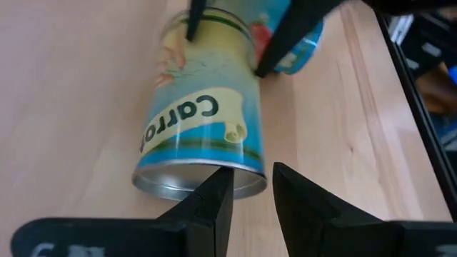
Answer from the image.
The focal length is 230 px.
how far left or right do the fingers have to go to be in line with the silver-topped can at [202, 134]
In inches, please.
0.9 inches to the left.
